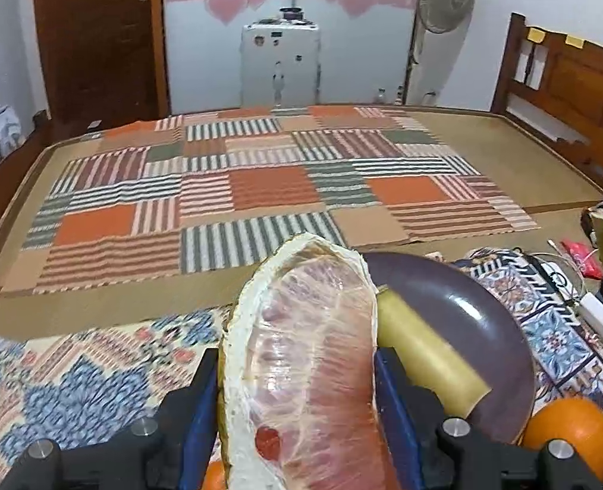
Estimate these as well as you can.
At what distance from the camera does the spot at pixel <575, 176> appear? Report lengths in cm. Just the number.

104

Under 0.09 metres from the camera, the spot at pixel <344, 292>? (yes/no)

no

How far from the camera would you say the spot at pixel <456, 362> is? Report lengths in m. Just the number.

0.20

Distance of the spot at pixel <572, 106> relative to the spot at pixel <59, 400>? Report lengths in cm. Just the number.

164

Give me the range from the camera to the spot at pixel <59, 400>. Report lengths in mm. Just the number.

205

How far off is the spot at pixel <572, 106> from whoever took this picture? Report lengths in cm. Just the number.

106

